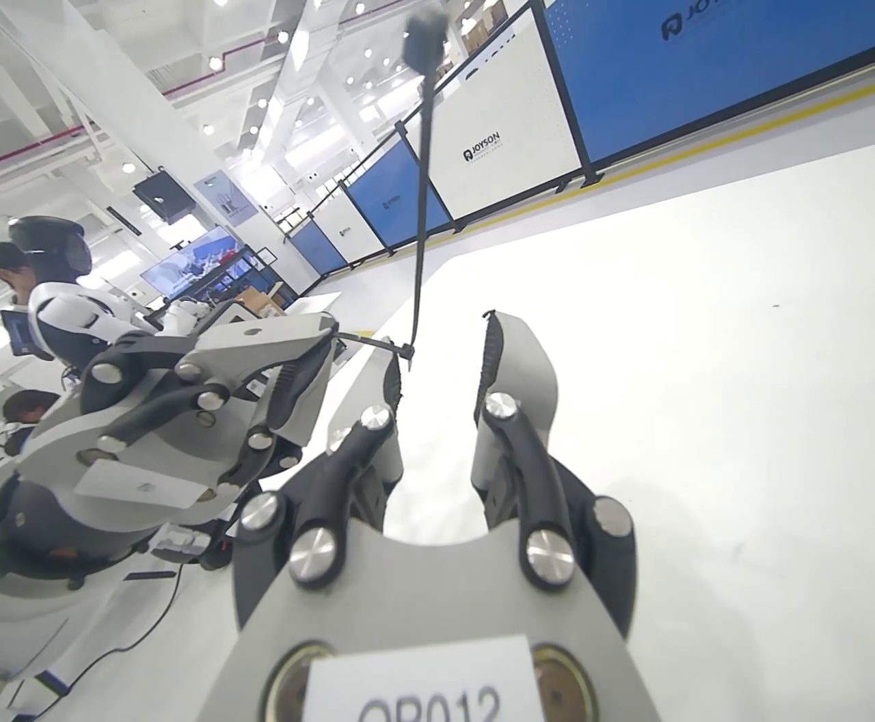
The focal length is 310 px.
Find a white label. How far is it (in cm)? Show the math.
Location: (484, 680)
Endpoints: (308, 678), (534, 678)
Size in the image = 534 - 308 = 226 px
Real size ≈ 3.3 cm
Depth = focal length × real size / size in the image = 310 × 3.3 / 226 = 4.5 cm
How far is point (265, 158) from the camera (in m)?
5.179
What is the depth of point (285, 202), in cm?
540.0
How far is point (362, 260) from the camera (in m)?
4.178
